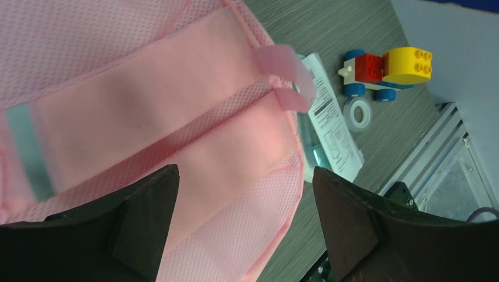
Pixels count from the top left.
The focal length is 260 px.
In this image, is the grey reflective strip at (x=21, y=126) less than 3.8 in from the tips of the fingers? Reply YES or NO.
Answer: NO
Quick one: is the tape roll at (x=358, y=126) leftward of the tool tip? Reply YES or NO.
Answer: NO
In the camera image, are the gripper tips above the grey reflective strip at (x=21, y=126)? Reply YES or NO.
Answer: NO
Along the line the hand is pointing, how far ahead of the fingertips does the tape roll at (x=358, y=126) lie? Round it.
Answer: 17 cm
